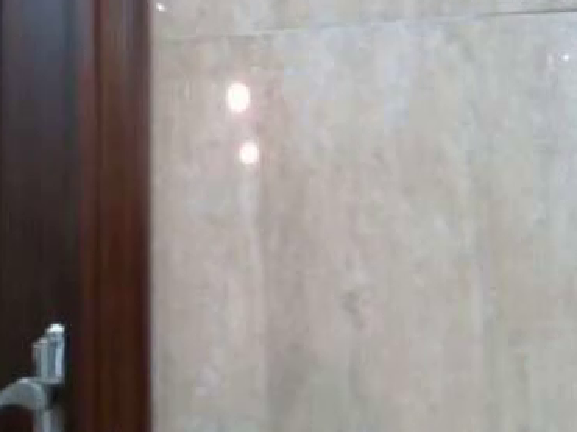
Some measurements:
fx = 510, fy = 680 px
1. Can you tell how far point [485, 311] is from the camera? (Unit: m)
0.397
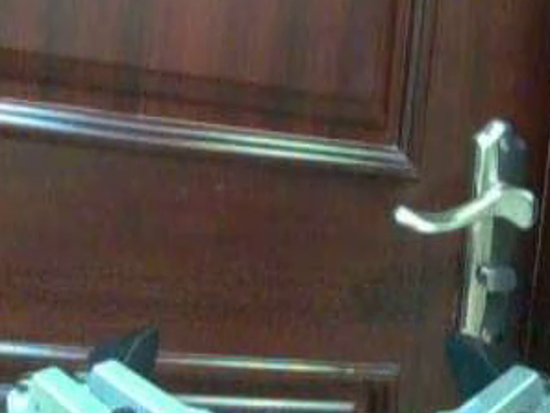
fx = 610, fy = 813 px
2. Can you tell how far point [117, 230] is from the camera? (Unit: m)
0.466
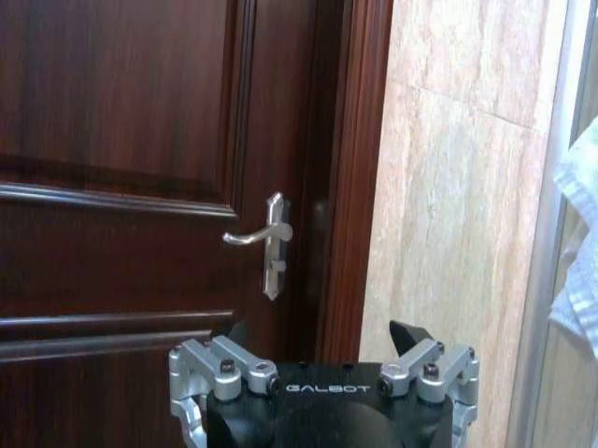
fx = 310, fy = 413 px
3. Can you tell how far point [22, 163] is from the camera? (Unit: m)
0.408
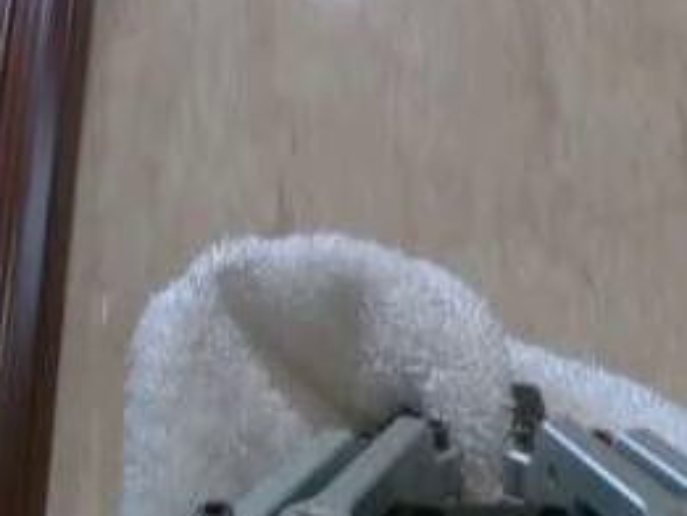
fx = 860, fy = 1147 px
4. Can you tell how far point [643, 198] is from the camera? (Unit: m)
0.400
